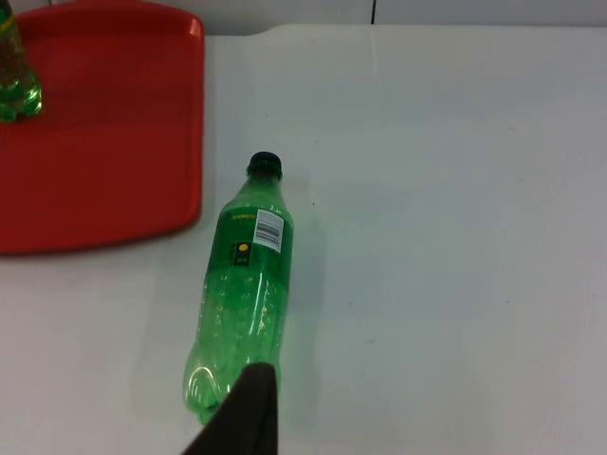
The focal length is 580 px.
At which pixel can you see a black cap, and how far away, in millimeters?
(264, 164), 504 millimeters

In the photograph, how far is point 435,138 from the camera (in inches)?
23.13

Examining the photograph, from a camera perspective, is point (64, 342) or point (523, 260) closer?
point (64, 342)

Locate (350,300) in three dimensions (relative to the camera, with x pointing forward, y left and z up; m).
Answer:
(0.463, -0.039, -0.045)

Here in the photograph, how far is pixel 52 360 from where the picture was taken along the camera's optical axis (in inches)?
16.86

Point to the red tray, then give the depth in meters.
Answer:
(105, 142), 0.576 meters

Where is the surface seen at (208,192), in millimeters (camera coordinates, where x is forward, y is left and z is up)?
(538, 88, 48)

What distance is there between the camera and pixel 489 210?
0.525 m

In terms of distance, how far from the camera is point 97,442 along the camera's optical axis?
390 millimetres

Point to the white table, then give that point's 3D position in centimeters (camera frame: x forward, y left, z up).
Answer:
(455,238), at (50.5, -13.4, 0.5)

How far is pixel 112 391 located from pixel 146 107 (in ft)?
1.049

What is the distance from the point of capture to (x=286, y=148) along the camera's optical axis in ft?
1.896

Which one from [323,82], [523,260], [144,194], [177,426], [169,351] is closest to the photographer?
[177,426]

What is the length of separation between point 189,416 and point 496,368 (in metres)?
0.223

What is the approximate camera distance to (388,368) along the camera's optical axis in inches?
16.75

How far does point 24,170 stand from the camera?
0.551 meters

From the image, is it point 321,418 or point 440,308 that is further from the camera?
point 440,308

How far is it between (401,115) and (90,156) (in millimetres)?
317

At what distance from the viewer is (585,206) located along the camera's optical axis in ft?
1.739

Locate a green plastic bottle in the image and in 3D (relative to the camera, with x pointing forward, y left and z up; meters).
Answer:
[244,299], at (0.393, 0.040, -0.038)

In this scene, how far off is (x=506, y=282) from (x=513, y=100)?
0.815 feet
